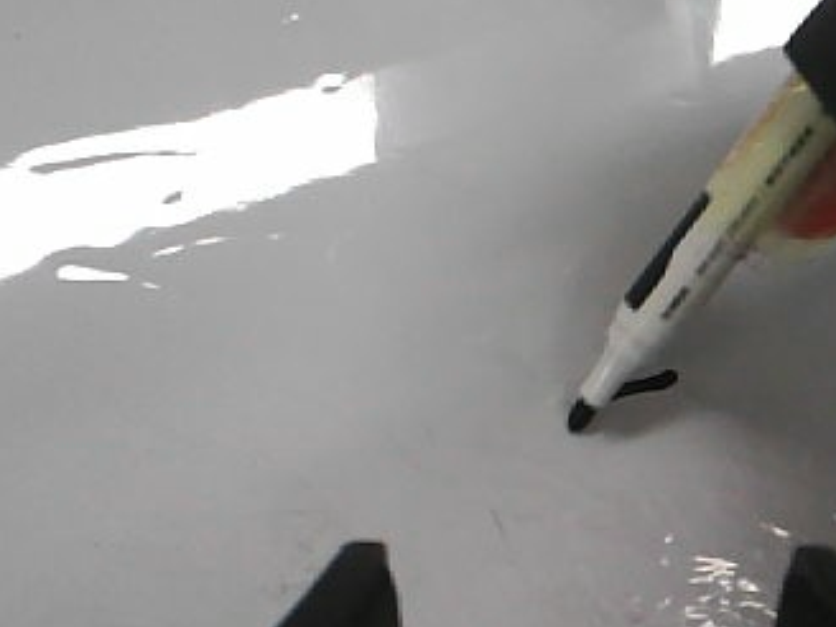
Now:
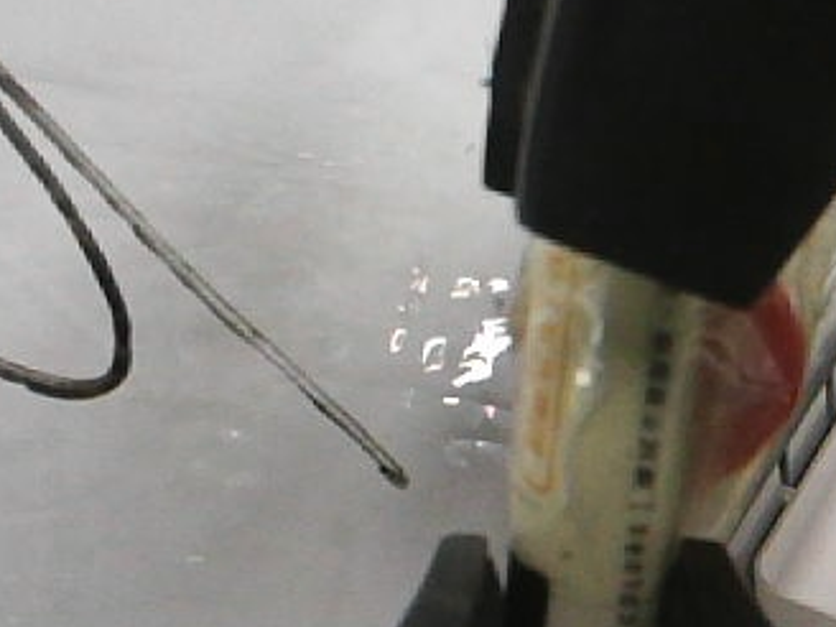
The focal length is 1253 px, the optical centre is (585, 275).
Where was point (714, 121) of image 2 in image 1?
moved
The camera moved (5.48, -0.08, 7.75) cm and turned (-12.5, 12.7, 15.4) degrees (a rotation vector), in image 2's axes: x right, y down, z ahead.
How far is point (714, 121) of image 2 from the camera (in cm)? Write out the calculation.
In image 1: it moved, so can't triangulate
Depth by eye ~ 9.1 cm
